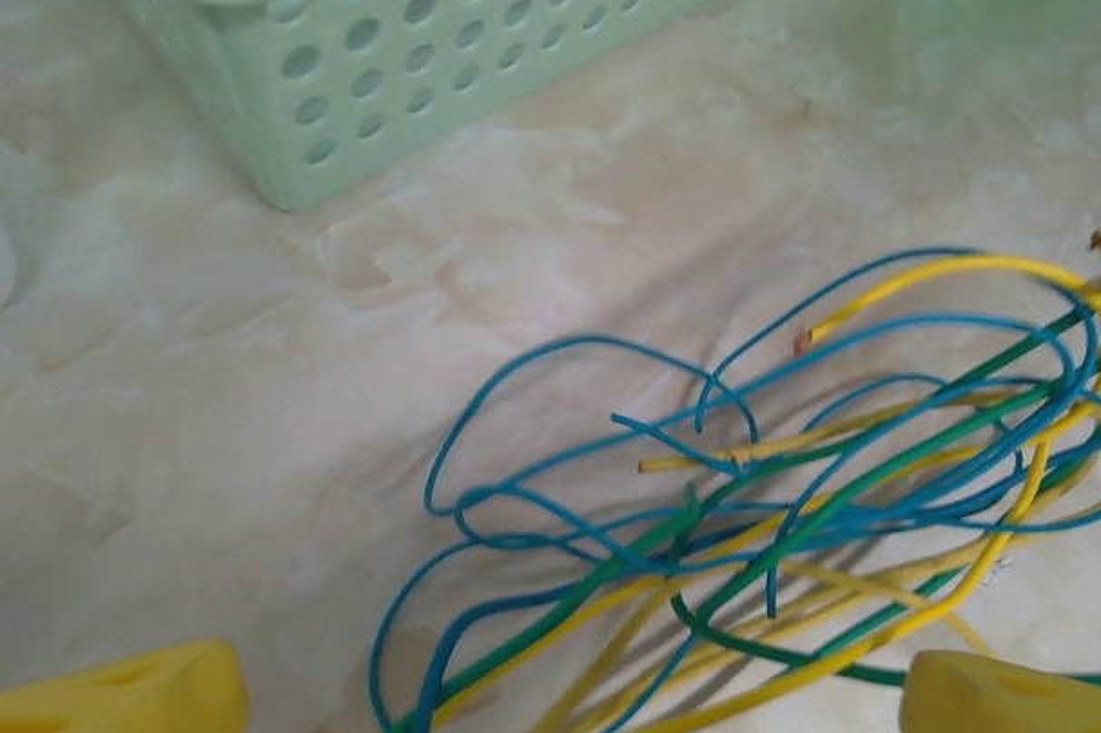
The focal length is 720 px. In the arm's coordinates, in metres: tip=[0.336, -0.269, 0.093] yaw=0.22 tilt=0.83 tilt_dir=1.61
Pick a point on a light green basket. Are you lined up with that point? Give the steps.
Light green basket: pixel (416, 73)
Spot straight below the gripper: (509, 684)
Gap right in the image ≈ -0.032 m
Gap up in the image ≈ 0.140 m
Image right, in the arm's axes = (cos(yaw), sin(yaw)) = (cos(0.22), sin(0.22)) = (0.976, 0.218)
Image up, in the arm's axes = (-sin(yaw), cos(yaw)) = (-0.218, 0.976)
Move = gap right × image right + gap up × image up = -0.032 × (0.976, 0.218) + 0.140 × (-0.218, 0.976) = (-0.062, 0.130) m
Goal = tip + move = (0.336, -0.269) + (-0.062, 0.130) = (0.274, -0.139) m
Distance to move = √((-0.062)² + 0.130²) = 0.144 m
Lined up (within 0.02 m)? 0.144 ≥ 0.02, so no
